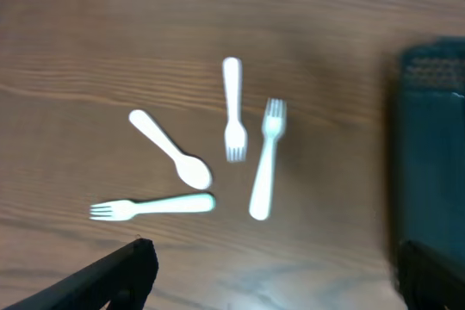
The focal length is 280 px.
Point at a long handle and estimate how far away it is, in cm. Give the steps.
Pixel: (263, 190)
Edges: (258, 219), (269, 138)
Apparent size = √((269 - 258)² + (219 - 138)²) = 82 px
True size ≈ 10.7 cm
Distance from the camera = focal length · true size / apparent size = 280 · 10.7 / 82 = 36.5 cm
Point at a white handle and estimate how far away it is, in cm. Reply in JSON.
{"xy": [232, 65], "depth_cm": 41.6}
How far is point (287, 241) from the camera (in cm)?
35.2
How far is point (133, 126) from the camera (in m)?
0.404
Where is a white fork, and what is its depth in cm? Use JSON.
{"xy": [235, 132], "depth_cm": 38.7}
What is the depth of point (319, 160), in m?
0.372
